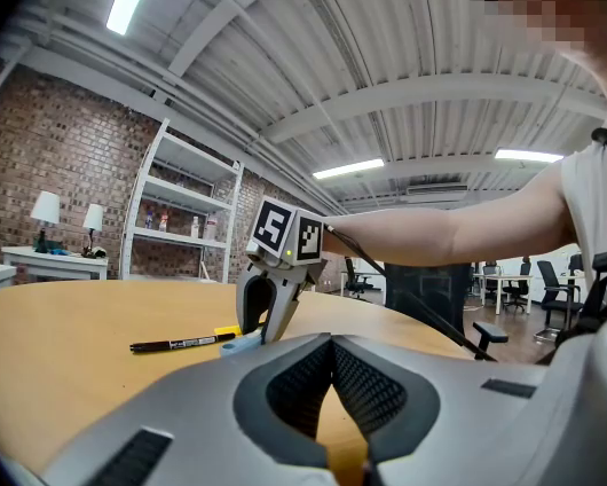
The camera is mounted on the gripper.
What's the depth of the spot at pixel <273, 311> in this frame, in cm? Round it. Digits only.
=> 22
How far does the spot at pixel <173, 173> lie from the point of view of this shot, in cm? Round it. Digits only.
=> 179
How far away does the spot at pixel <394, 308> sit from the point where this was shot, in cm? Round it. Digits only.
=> 85
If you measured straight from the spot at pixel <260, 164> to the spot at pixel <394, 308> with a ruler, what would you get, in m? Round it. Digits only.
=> 2.98
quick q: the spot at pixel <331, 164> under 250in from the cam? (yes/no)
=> Yes.
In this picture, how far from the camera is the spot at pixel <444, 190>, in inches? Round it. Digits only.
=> 119
